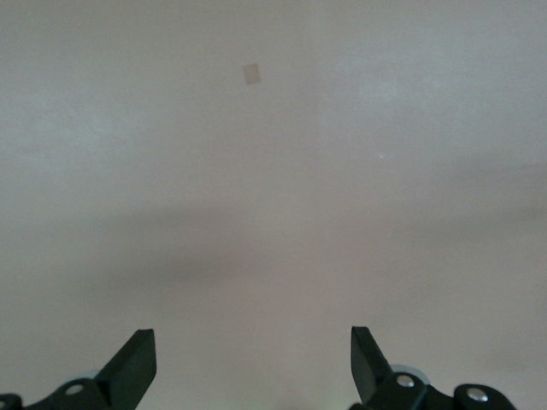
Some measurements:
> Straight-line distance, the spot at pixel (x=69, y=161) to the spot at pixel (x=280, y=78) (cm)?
about 37.6 cm
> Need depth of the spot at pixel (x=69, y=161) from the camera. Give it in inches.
about 21.6 in
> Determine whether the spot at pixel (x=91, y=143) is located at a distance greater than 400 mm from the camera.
yes
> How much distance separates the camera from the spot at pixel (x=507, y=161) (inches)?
about 21.2 in
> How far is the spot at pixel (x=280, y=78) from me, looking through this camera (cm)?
about 51.8 cm
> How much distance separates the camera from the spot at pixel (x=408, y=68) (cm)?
about 51.3 cm
